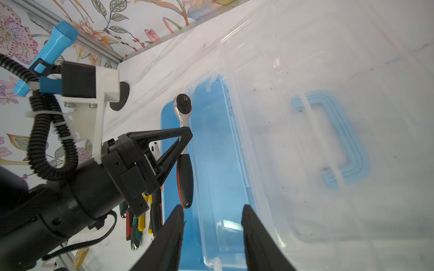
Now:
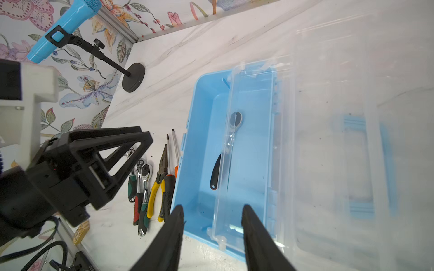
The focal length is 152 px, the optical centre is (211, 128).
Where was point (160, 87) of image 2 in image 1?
[143, 102]
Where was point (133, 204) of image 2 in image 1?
[125, 219]
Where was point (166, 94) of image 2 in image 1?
[149, 107]
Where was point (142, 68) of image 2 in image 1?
[127, 86]
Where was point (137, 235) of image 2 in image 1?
[130, 250]
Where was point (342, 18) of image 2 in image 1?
[296, 12]
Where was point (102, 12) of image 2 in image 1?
[85, 39]
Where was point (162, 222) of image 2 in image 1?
[152, 234]
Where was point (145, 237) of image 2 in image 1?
[137, 250]
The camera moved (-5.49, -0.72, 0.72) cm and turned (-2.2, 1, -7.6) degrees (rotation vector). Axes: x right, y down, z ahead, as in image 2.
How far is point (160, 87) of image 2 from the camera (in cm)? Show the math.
Match in image 1: (143, 102)
Lens distortion: small
Corrected for the turn = (143, 102) rotated by (2.2, -1, 7.6) degrees = (144, 87)
Parallax in x = 144 - 160 = -16 px
Pixels from centre = 144 - 211 = -67 px
Depth = (focal length * move right - pixels from centre * move ahead) / parallax = (152 * (-5.49) - (-67) * 0.72) / (-16) = (-834.48 - (-48.24)) / (-16) = -786.24 / (-16) = 49.1 cm
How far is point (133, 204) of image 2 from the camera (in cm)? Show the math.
Match in image 1: (125, 219)
Lens distortion: small, but non-square pixels can throw off triangulation
Estimated depth ~ 40.5 cm
